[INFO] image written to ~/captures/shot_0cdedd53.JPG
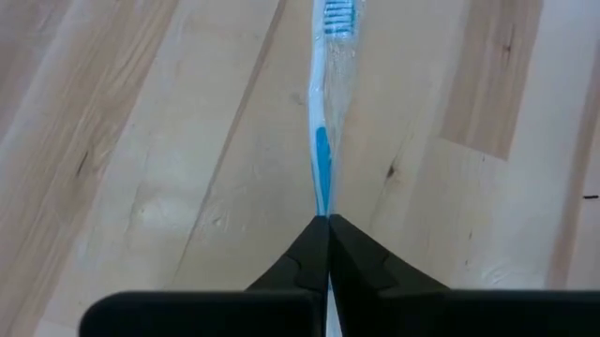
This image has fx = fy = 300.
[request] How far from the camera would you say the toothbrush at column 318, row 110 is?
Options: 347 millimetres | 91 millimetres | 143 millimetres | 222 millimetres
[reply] 143 millimetres
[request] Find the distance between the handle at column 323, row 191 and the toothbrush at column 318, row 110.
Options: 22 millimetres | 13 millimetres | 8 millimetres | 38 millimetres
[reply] 38 millimetres
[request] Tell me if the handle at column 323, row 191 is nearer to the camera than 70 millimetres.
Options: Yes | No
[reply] No
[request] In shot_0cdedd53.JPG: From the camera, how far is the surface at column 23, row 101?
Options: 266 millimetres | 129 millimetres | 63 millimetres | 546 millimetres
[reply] 129 millimetres
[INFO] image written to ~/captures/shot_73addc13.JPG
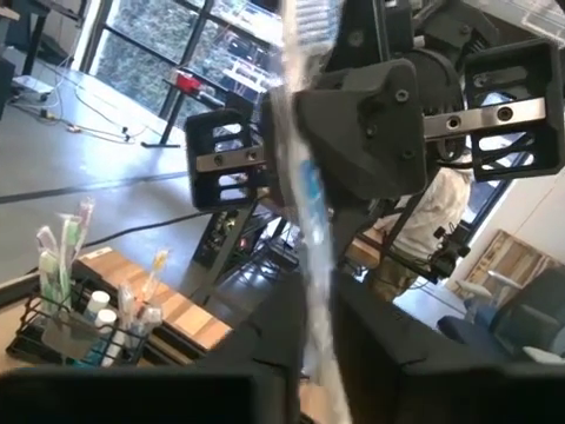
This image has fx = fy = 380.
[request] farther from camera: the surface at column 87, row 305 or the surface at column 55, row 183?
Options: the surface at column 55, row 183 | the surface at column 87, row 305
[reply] the surface at column 55, row 183
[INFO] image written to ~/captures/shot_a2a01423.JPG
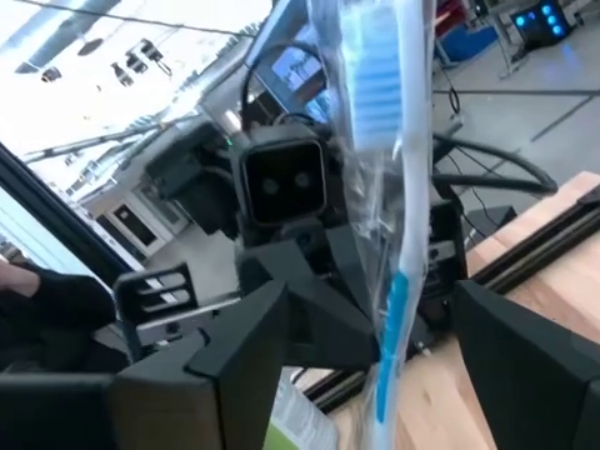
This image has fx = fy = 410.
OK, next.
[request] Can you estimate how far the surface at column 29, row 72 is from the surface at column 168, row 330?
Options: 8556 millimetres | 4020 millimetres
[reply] 4020 millimetres
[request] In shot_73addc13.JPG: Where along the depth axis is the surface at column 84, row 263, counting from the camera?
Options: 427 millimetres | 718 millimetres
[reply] 718 millimetres
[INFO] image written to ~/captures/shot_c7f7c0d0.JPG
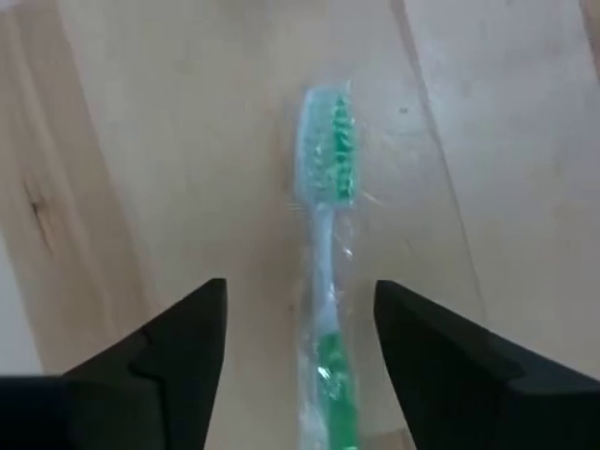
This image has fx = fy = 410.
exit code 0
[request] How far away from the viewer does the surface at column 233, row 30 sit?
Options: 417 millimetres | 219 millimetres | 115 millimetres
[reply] 115 millimetres
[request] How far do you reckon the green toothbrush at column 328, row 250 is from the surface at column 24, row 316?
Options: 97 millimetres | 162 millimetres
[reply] 97 millimetres
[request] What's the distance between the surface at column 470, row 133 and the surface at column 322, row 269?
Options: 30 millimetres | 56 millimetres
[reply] 56 millimetres
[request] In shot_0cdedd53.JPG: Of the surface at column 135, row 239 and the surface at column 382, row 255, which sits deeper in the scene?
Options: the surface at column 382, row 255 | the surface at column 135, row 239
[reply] the surface at column 135, row 239
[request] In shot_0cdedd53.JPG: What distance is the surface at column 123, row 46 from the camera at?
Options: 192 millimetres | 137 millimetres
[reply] 137 millimetres
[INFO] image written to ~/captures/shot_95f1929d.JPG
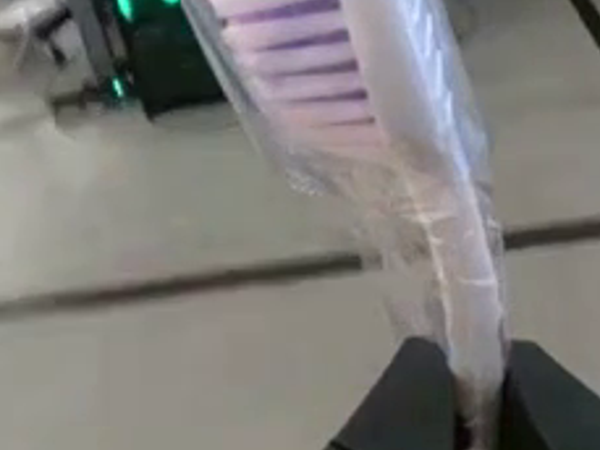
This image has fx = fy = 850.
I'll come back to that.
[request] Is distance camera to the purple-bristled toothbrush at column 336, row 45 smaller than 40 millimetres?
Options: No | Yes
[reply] No
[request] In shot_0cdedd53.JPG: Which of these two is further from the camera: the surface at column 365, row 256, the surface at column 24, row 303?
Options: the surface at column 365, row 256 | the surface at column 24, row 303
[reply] the surface at column 24, row 303
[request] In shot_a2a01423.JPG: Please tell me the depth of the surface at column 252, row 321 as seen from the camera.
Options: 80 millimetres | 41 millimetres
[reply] 80 millimetres
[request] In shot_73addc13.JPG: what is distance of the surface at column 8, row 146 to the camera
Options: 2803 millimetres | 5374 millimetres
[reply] 2803 millimetres
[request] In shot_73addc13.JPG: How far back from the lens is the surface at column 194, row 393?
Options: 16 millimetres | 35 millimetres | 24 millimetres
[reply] 35 millimetres
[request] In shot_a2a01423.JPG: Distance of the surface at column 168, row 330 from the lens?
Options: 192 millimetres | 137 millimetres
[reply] 192 millimetres
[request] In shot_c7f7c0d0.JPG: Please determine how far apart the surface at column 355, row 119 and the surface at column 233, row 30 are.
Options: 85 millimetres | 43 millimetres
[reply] 43 millimetres
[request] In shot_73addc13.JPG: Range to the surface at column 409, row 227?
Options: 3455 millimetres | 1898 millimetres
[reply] 1898 millimetres
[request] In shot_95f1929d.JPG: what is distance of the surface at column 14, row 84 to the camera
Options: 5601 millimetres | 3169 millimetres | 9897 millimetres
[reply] 3169 millimetres
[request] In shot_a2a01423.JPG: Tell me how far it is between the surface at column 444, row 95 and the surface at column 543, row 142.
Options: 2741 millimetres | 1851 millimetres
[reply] 2741 millimetres
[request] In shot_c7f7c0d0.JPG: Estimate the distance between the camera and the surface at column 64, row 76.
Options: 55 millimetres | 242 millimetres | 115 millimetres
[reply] 115 millimetres
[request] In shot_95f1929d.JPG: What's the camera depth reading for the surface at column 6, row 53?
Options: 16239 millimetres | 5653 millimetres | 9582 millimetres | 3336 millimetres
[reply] 3336 millimetres
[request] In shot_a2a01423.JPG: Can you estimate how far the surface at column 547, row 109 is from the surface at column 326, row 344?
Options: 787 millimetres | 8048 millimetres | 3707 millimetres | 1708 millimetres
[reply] 3707 millimetres
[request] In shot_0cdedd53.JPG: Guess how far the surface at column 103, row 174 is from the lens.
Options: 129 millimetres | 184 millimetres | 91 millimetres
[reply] 129 millimetres
